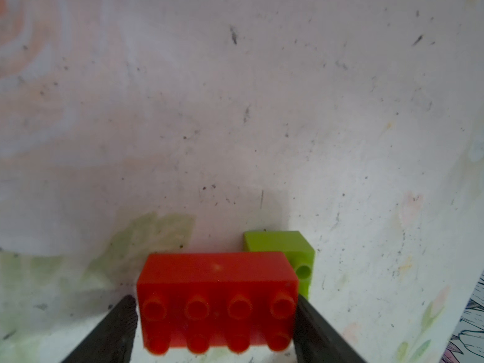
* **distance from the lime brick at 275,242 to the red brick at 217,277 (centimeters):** 4.3
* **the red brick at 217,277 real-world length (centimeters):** 6.2
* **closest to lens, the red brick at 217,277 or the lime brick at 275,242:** red brick
